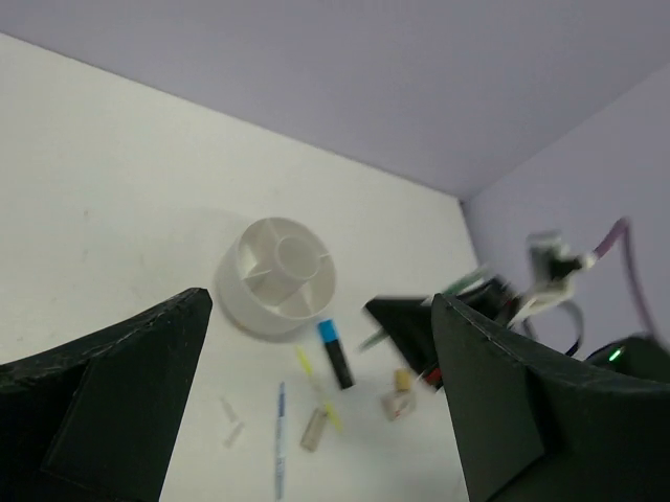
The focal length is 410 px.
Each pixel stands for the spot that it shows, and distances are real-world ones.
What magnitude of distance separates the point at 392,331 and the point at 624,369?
0.574ft

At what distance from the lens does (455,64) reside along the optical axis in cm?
69.7

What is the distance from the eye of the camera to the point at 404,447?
621 millimetres

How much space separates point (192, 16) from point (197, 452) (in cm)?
57.7

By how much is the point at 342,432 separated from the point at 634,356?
0.406m

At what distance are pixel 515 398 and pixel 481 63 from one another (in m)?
0.747

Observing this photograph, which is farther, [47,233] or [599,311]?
[599,311]

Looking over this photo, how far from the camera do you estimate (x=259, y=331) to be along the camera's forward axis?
0.546 metres

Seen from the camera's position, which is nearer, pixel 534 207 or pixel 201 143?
pixel 201 143

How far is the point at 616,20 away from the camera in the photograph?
0.654 m

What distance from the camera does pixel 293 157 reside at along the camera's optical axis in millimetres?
781

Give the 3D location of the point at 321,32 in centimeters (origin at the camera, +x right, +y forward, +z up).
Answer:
(-2.0, 62.1, 33.8)

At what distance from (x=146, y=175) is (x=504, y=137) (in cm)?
71.3

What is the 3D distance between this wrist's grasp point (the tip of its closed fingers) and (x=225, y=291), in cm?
39.9

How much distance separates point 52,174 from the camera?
20.24 inches

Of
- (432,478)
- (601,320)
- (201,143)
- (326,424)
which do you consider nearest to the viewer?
(326,424)

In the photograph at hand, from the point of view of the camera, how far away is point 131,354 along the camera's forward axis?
0.096 m

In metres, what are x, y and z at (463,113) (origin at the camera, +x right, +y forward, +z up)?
(0.252, 0.805, 0.278)

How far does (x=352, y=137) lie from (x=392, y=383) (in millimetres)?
480

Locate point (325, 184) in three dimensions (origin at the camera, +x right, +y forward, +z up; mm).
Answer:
(-19, 797, 136)

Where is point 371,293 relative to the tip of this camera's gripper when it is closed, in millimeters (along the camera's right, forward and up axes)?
(70, 582, -52)

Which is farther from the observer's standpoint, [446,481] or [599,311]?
[599,311]

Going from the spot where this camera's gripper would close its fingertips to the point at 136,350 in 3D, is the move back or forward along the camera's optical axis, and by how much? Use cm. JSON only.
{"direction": "back", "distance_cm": 5.2}

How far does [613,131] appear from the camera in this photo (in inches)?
31.67

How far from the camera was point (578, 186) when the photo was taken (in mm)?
846

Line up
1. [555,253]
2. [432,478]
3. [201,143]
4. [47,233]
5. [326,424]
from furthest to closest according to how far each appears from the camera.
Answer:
1. [201,143]
2. [432,478]
3. [326,424]
4. [47,233]
5. [555,253]

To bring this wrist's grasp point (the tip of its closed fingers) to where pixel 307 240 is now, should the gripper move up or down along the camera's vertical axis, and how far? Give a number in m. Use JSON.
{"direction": "up", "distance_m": 0.038}
